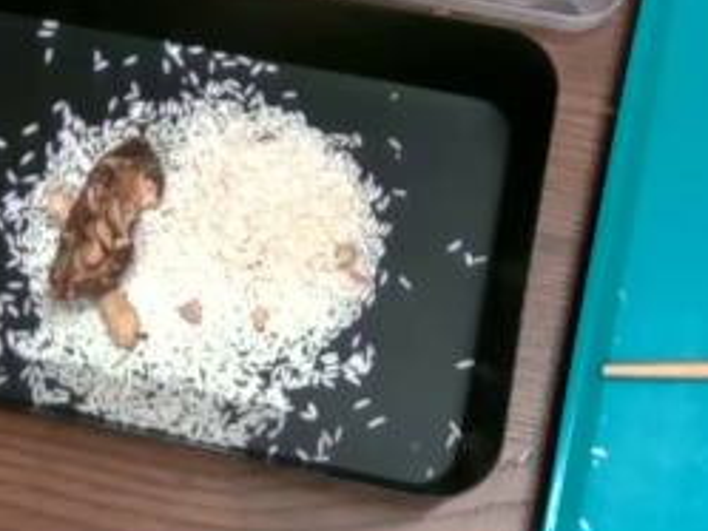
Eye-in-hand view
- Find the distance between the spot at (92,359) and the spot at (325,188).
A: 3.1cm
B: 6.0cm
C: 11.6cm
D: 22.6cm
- C
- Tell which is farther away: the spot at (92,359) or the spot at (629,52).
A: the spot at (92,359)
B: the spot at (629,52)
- B
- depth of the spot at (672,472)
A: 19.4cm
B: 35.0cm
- B
